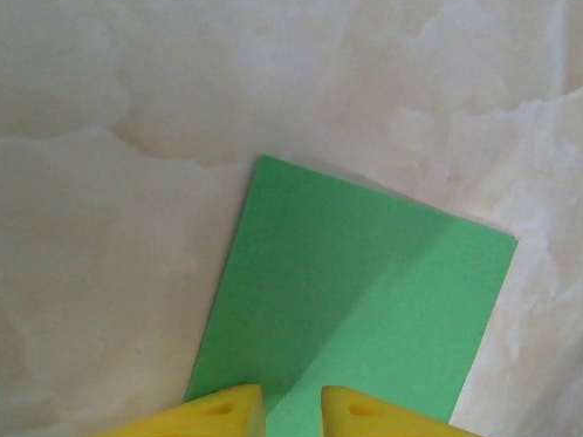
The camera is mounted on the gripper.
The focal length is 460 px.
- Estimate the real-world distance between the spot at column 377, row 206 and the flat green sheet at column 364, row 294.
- Around 20 millimetres, point to point.
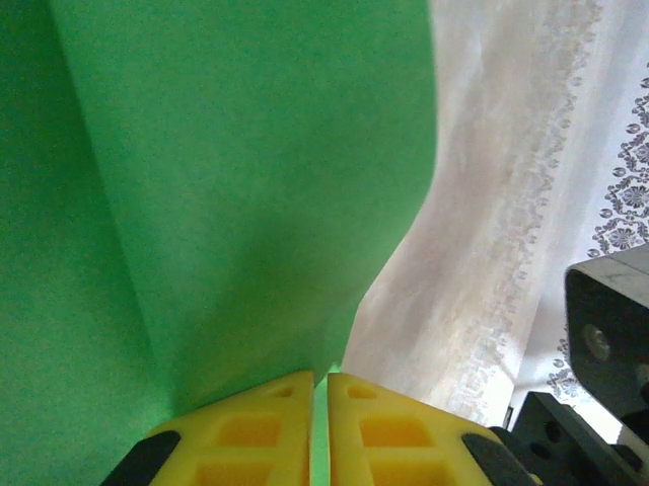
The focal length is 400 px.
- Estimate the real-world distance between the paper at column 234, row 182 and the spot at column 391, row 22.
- Around 57 millimetres, point to point.
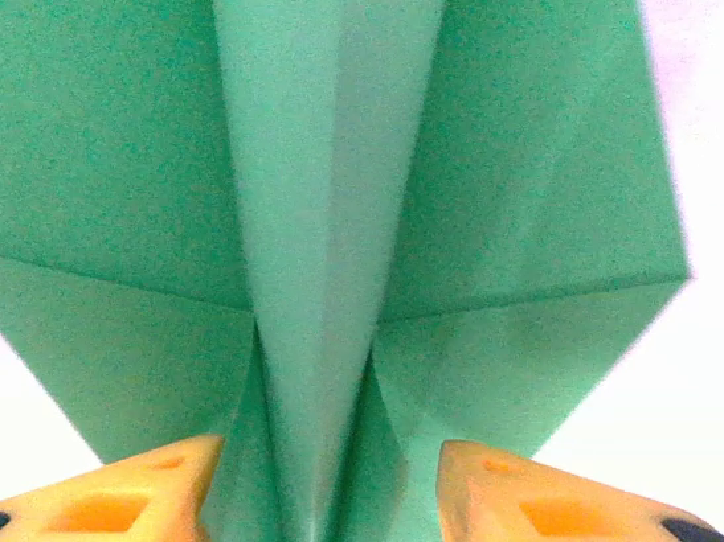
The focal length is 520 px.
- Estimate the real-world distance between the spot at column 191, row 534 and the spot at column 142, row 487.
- Around 9 millimetres, point to point.
